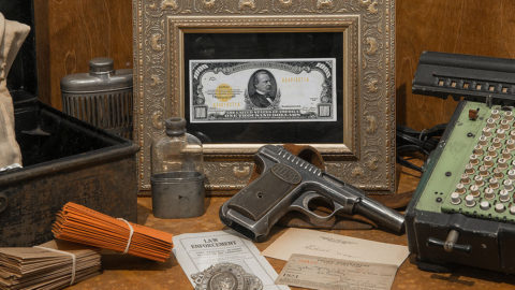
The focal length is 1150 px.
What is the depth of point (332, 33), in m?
1.424
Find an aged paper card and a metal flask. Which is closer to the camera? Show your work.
Aged paper card: at (335, 247), depth ~ 129.8 cm
Metal flask: at (100, 97), depth ~ 144.1 cm
Compare the depths: 129.8 < 144.1
Closer: aged paper card
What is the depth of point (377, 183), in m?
1.439
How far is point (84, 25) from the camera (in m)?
1.536
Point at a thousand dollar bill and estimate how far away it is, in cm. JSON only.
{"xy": [263, 90], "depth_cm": 143.4}
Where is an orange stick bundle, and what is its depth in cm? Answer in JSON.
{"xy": [111, 233], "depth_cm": 122.1}
